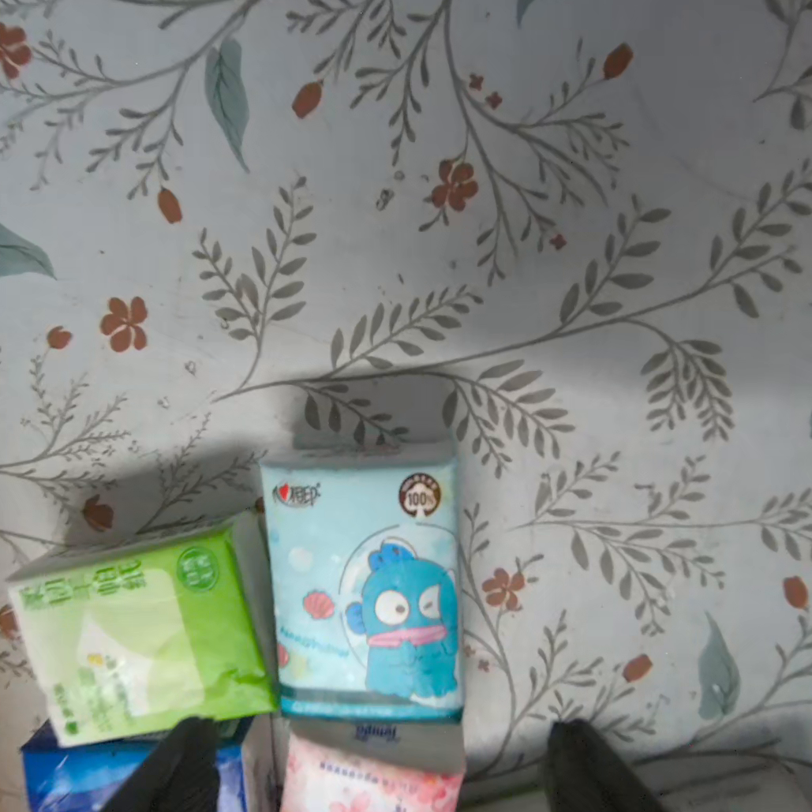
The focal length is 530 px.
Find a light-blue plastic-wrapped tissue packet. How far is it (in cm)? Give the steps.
Location: (361, 514)
Opposite edges: (358, 451), (370, 719)
Size in the image = sqrt((370 - 358)^2 + (719 - 451)^2) = 268 px
Physical size: about 7.5 cm
Distance from the camera = focal length * physical size / size in the image = 530 * 7.5 / 268 = 14.8 cm
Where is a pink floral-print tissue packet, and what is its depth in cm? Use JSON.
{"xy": [372, 780], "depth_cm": 15.9}
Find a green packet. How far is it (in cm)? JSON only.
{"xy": [145, 635], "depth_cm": 15.7}
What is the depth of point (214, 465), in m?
0.175
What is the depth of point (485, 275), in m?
0.158
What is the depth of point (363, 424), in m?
0.168
